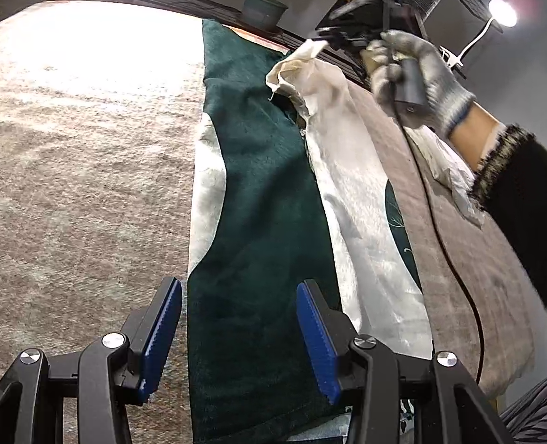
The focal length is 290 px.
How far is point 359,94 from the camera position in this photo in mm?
548

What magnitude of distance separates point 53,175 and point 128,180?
0.058 m

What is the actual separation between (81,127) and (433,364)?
0.881 feet

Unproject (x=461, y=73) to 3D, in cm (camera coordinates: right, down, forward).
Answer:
(82.7, -61.2, 91.3)

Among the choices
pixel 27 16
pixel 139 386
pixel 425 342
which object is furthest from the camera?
pixel 27 16

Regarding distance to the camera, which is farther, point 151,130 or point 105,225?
point 151,130

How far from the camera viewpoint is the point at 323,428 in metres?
0.146

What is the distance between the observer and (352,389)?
67mm

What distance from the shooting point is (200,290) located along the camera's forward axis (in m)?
0.168

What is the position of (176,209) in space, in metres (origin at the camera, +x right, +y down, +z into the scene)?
(-0.067, -0.009, 0.192)

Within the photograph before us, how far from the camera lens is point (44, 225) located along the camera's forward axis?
13.9 centimetres

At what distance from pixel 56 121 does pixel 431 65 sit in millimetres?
388

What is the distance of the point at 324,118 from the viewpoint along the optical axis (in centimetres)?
37.4

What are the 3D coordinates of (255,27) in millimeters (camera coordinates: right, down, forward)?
(-41, -662, 817)

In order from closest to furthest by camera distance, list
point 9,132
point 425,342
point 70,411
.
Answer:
point 70,411
point 9,132
point 425,342

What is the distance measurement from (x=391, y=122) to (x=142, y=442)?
0.624 metres

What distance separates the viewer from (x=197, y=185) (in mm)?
210

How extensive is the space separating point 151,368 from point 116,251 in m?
0.108

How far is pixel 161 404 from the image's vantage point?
4.77 inches

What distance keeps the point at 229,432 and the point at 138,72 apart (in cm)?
33.9

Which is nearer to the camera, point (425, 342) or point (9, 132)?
point (9, 132)

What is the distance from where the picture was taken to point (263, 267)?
19.5cm

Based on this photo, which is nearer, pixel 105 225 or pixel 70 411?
pixel 70 411
